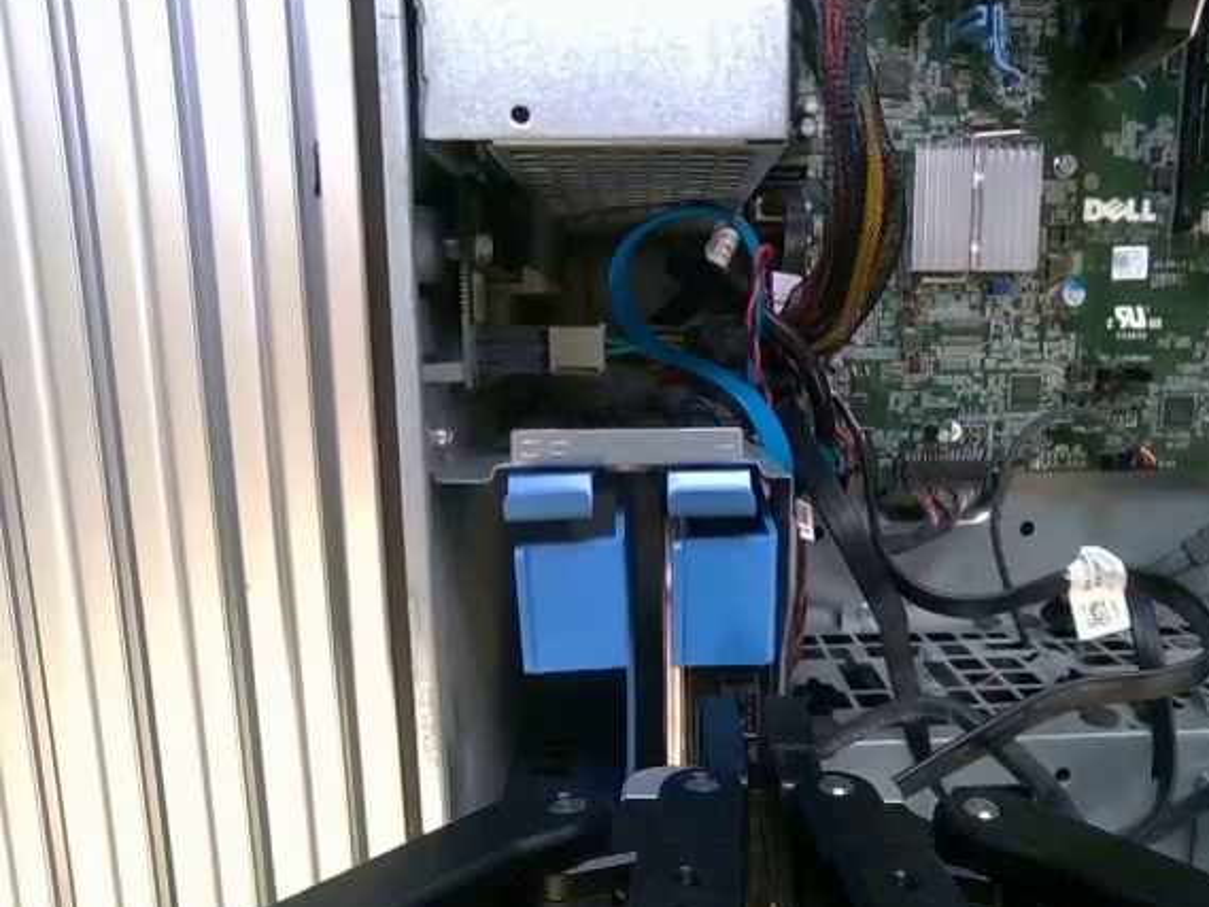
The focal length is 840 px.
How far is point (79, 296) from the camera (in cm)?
30.1
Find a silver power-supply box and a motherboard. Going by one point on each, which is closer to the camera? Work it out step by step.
Silver power-supply box: pixel (625, 79), depth ≈ 14.1 cm
Motherboard: pixel (1186, 306), depth ≈ 29.6 cm
Comparison: 14.1 < 29.6
Closer to the camera: silver power-supply box
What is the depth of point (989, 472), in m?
0.299
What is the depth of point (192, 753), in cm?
33.1
